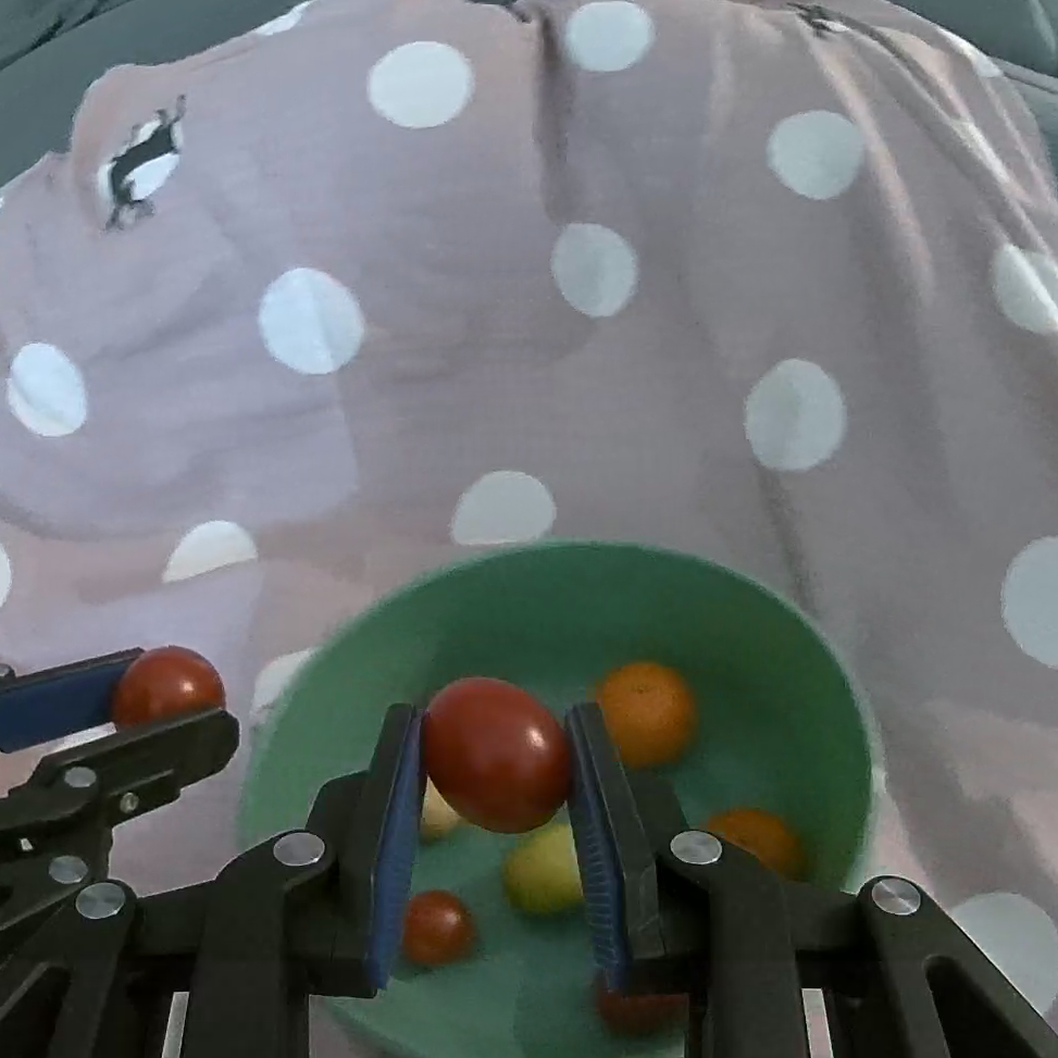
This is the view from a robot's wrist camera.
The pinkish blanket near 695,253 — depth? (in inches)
15.9 in
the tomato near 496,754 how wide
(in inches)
1.1 in
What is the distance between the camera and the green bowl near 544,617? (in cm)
28.8 cm
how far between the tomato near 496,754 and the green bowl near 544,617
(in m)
0.183 m
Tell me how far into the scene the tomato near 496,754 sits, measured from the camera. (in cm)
10.6 cm
